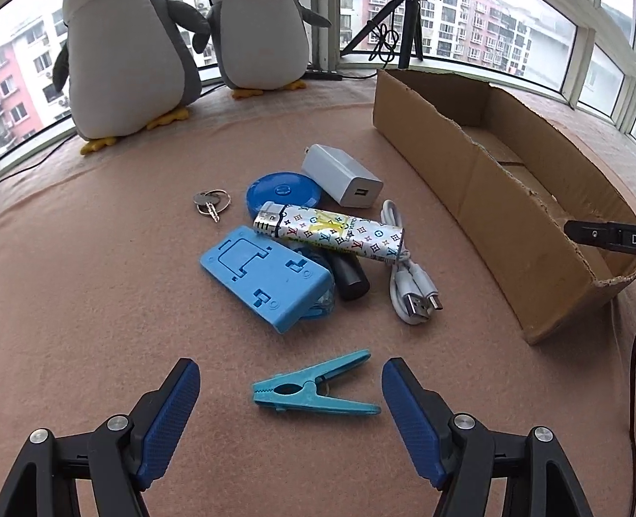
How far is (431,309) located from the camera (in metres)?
0.146

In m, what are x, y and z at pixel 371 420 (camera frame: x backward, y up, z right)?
(-0.116, -0.070, 0.025)

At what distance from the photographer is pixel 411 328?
0.145 meters

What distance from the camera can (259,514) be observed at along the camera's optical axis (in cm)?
8.7

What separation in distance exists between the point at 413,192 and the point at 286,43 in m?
0.261

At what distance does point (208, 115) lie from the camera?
1.022 feet

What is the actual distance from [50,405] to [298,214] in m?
0.184

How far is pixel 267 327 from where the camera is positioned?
0.472 feet

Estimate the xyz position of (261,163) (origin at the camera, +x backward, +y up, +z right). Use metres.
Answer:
(-0.233, 0.078, -0.045)

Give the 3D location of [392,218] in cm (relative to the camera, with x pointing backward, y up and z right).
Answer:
(-16.9, 2.4, 4.3)

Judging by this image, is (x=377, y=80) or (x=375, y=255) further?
(x=377, y=80)

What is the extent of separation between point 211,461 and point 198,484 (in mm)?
13

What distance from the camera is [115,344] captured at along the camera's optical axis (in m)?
0.131

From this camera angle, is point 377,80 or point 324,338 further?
point 377,80

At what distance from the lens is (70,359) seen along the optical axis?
0.122 m

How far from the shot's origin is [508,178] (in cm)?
13.2

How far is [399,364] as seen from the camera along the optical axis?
0.101 metres

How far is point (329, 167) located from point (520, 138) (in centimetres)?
24.3

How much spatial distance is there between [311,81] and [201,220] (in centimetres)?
31.7

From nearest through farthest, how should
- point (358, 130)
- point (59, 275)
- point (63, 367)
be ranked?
point (63, 367), point (59, 275), point (358, 130)

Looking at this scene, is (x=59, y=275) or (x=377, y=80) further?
(x=377, y=80)

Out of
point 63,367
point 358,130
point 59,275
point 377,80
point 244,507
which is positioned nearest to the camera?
point 244,507
